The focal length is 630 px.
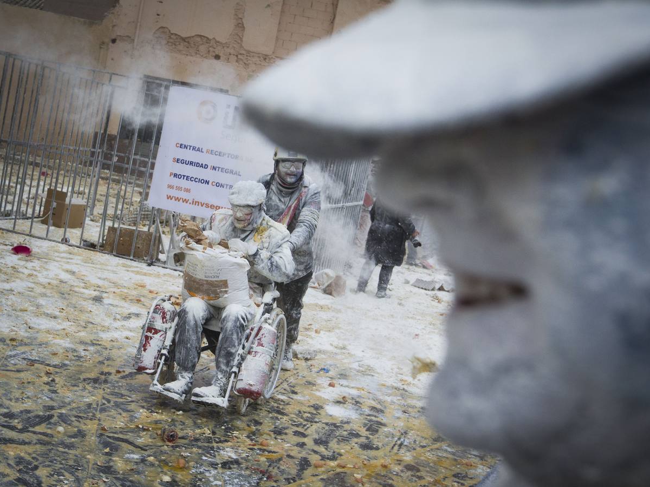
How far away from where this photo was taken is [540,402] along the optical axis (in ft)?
1.99

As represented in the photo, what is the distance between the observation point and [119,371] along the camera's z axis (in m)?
5.37

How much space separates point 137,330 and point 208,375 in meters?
1.30

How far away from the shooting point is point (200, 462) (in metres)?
3.98

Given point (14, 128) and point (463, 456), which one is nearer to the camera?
point (463, 456)

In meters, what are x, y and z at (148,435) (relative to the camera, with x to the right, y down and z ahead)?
(-1.19, 1.29, 4.25)

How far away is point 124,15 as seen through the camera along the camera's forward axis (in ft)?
58.9

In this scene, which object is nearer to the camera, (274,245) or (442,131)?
(442,131)

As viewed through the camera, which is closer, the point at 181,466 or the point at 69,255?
the point at 181,466

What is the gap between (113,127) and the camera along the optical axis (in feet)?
59.7

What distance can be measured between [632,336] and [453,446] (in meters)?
4.88

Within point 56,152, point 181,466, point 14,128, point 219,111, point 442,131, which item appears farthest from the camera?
point 14,128

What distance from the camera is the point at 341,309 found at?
9.89 meters

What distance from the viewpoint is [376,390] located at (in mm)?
6293

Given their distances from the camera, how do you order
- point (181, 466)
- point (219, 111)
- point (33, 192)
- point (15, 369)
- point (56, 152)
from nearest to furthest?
point (181, 466) < point (15, 369) < point (219, 111) < point (56, 152) < point (33, 192)

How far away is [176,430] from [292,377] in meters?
1.91

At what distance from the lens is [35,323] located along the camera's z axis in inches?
240

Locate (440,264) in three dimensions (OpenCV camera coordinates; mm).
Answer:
(148, 27, 805)

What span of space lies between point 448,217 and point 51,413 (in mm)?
4267

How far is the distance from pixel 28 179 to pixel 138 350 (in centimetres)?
1287

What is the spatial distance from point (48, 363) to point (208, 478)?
6.99 feet

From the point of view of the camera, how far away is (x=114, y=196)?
1603 centimetres

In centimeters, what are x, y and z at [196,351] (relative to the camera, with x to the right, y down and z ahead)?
(-97, 82, 476)
